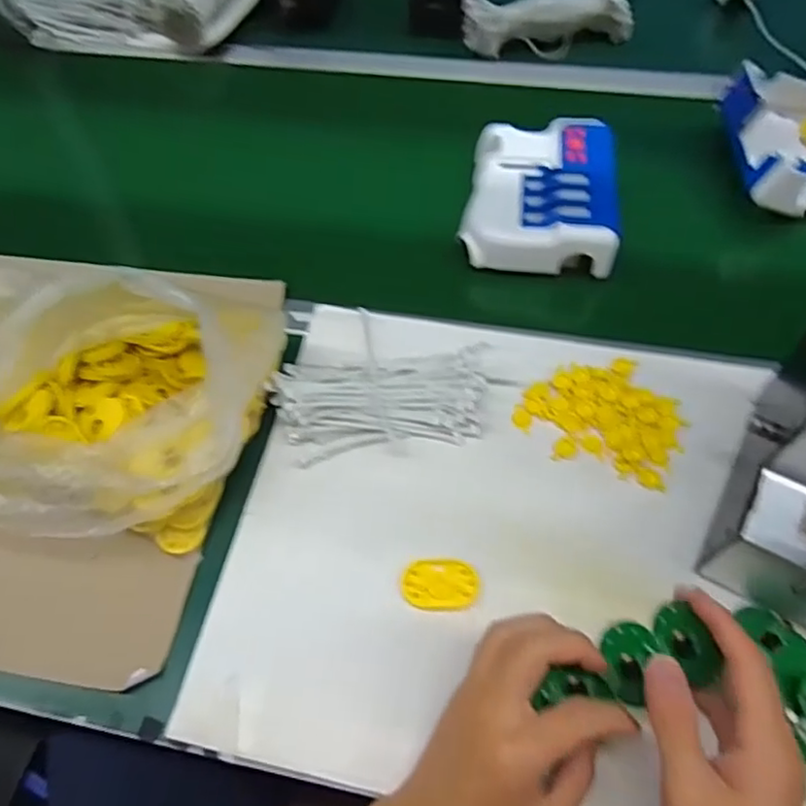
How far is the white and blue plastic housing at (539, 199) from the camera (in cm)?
62.9
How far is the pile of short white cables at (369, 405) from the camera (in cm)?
53.1
